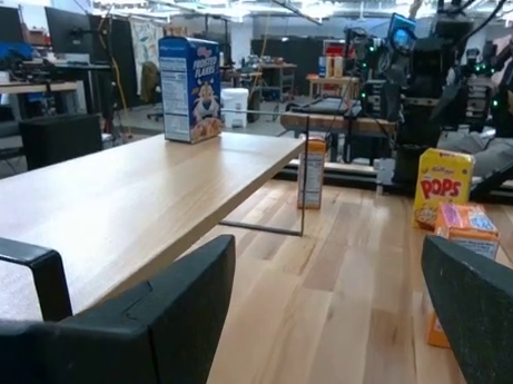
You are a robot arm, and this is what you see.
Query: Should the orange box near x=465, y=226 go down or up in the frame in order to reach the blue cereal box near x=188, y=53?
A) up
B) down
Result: A
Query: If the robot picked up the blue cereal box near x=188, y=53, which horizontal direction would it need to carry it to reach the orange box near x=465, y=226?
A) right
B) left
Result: A
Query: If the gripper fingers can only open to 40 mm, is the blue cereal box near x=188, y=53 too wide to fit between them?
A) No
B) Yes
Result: B
